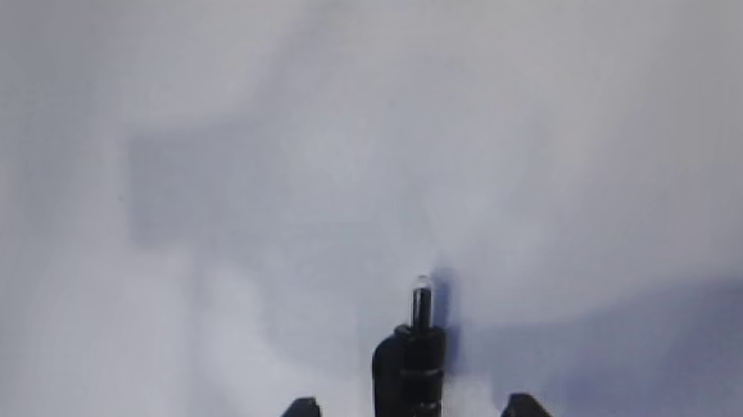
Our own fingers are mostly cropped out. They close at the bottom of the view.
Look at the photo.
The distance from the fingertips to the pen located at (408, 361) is 0.6 inches.
